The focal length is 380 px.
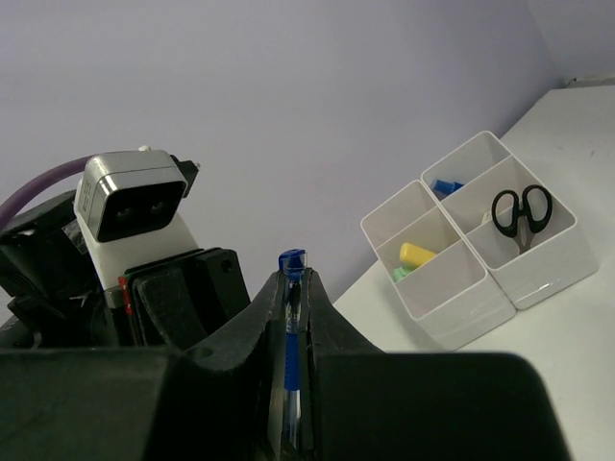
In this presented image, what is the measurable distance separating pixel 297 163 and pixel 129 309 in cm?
45.4

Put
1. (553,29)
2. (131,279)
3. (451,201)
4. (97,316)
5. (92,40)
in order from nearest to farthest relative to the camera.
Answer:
(131,279) → (97,316) → (451,201) → (92,40) → (553,29)

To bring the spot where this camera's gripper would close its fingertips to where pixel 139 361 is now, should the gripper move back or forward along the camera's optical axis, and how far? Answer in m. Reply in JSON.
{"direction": "back", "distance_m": 0.115}

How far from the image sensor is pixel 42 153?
510 mm

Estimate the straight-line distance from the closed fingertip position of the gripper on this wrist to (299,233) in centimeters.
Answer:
50.0

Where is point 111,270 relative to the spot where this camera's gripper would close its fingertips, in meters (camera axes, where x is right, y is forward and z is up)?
(-0.096, 0.045, 0.000)

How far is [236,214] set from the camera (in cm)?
61.2

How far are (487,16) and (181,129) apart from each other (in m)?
0.53

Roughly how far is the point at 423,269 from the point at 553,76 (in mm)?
523

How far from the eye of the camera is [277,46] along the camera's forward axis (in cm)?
55.5

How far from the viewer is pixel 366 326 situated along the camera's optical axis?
562mm

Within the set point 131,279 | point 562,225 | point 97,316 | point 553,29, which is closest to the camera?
point 131,279

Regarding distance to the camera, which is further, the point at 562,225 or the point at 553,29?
the point at 553,29

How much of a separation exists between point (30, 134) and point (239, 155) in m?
0.28

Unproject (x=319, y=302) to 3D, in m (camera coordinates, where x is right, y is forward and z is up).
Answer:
(0.003, 0.109, -0.020)

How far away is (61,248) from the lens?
230mm

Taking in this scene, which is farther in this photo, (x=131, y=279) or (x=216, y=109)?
(x=216, y=109)

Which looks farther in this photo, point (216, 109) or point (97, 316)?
point (216, 109)

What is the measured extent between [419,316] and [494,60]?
0.49 metres

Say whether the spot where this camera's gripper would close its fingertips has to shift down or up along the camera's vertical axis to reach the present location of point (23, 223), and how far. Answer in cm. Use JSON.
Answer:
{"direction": "up", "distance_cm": 2.5}

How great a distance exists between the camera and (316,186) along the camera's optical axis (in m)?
0.63

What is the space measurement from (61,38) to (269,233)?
0.39 metres

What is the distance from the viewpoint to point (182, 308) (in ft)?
0.63

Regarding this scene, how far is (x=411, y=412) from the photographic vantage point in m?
0.03

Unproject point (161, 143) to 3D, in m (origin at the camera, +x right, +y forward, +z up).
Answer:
(-0.214, 0.549, 0.130)

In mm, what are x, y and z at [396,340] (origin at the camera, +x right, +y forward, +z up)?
(115, 501, -142)

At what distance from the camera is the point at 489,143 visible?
45.5 centimetres
